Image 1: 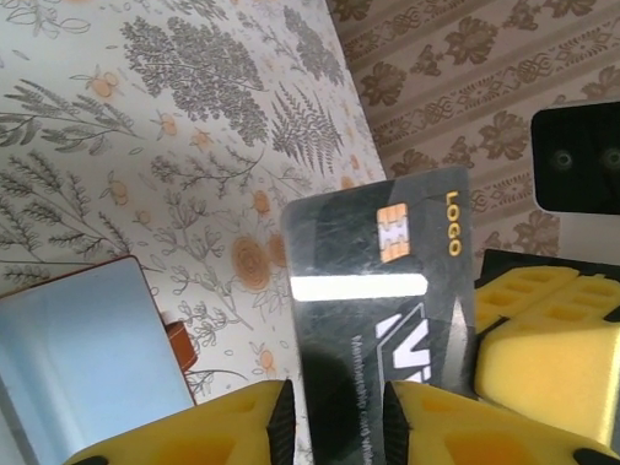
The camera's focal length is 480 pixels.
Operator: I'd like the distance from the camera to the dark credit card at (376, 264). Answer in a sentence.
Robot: It's 3.8 inches away.
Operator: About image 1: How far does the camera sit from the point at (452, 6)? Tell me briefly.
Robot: Estimated at 25.5 inches.
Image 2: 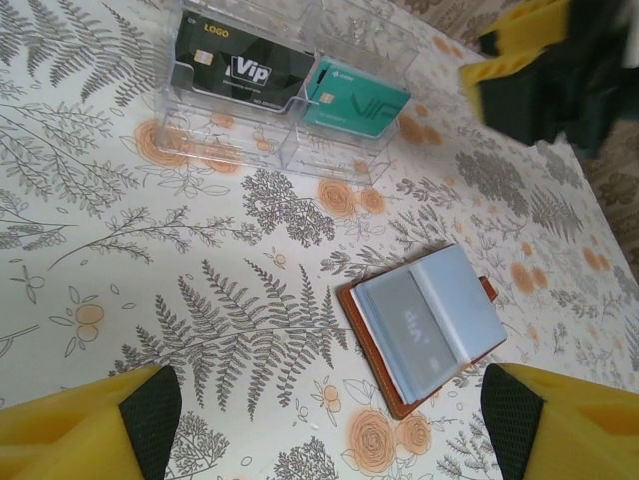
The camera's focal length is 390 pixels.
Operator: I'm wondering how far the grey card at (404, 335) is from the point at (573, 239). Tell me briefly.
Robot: Straight line: 16.9 inches.
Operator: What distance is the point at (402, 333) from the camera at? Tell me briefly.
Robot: About 11.9 inches.
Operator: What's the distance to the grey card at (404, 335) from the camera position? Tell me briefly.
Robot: 11.9 inches or so.
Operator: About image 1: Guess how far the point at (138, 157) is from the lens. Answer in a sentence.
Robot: It's roughly 10.9 inches from the lens.
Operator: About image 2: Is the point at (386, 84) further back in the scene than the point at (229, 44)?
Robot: Yes.
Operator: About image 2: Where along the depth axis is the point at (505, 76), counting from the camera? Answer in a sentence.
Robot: Its depth is about 9.0 inches.
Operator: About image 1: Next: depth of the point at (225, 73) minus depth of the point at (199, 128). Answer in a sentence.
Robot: It's 2.0 inches deeper.
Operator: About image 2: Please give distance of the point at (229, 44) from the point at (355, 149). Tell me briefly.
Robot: roughly 6.6 inches
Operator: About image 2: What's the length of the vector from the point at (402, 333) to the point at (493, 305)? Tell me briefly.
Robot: 6.0 inches or so.
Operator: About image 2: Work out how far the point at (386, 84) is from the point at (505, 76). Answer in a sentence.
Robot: It's about 4.5 inches.
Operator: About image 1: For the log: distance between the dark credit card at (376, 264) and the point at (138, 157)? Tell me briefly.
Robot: Looks like 8.6 inches.
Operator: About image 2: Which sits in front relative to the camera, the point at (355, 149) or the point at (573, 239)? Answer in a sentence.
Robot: The point at (355, 149) sits closer.
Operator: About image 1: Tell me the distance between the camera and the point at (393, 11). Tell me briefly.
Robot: 27.2 inches, roughly.
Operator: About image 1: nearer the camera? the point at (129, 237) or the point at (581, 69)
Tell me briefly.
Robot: The point at (129, 237), I think.
